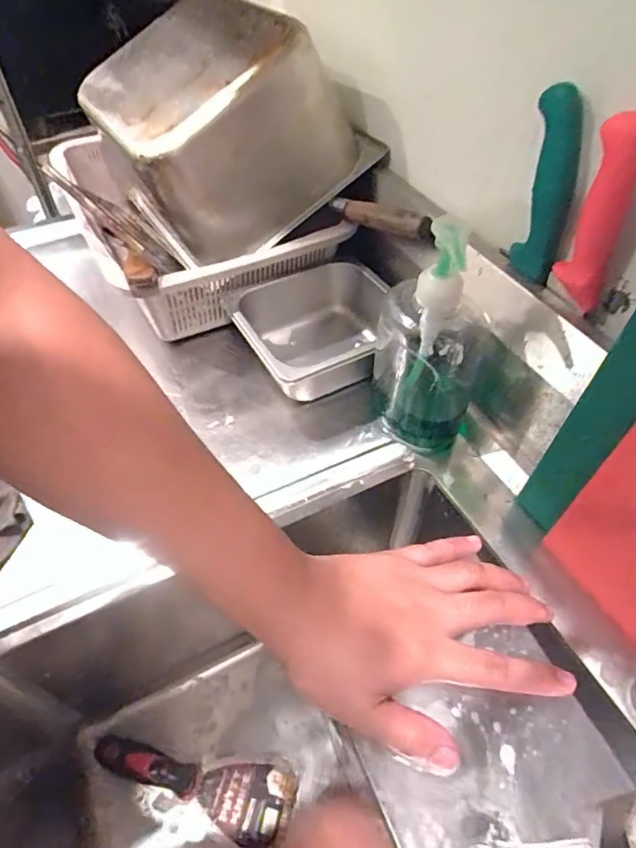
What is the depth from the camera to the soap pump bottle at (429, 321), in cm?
45.2
